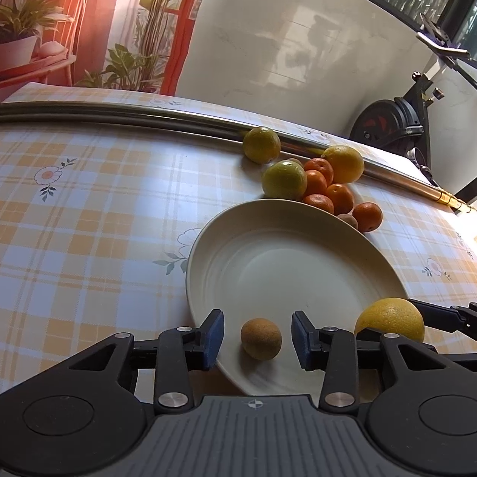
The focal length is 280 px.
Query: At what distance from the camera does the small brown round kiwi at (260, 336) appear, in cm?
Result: Estimated at 15.9 centimeters.
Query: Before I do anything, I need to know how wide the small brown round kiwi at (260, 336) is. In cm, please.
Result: That'd be about 2.4 centimeters.
